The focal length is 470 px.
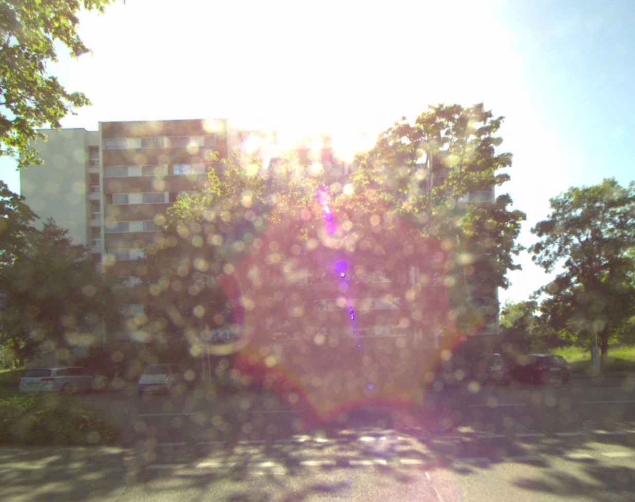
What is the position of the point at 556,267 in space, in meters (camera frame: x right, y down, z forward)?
(18.25, 1.23, 34.55)

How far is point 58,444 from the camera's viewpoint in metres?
8.17

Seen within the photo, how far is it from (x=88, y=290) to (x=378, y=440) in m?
23.7

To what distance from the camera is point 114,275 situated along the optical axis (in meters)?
48.9

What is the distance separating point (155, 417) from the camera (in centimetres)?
1298

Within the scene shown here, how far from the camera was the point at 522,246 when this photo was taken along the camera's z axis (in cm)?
2290

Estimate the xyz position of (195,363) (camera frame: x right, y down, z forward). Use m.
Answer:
(-7.97, 7.51, 31.02)

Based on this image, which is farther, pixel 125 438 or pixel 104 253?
pixel 104 253

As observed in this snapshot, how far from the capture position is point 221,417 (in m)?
12.5

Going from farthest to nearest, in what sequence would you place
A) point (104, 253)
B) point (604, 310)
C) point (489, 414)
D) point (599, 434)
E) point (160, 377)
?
1. point (104, 253)
2. point (604, 310)
3. point (160, 377)
4. point (489, 414)
5. point (599, 434)

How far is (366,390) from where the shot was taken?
20.0 metres

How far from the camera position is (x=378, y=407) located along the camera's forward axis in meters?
13.4

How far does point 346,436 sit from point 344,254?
1165 centimetres

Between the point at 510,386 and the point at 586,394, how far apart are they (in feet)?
16.6

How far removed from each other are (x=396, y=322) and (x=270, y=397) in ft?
103

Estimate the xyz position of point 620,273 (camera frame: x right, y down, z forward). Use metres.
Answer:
(19.74, 1.35, 28.97)

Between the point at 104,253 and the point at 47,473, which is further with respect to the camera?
the point at 104,253

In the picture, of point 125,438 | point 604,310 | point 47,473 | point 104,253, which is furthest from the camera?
point 104,253

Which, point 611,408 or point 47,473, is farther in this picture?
point 611,408

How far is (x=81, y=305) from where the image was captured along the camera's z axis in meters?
28.2

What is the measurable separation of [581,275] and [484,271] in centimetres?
1349

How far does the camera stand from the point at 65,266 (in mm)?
30024

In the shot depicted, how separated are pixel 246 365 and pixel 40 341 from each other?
77.6 feet
